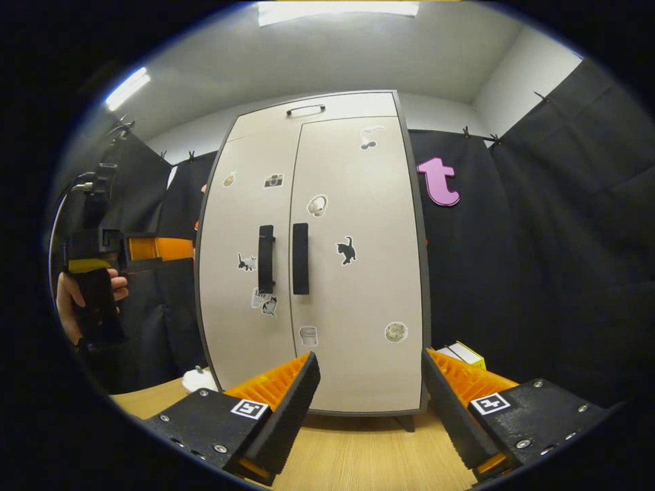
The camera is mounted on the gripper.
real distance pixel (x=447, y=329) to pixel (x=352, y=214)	71 centimetres.
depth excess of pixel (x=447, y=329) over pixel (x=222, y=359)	29 centimetres.
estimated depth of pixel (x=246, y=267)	47 centimetres.
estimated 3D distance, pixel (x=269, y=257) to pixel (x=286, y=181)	20 centimetres.
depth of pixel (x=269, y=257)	43 centimetres.
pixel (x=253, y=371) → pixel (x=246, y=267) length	28 centimetres.
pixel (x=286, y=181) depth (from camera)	49 centimetres.
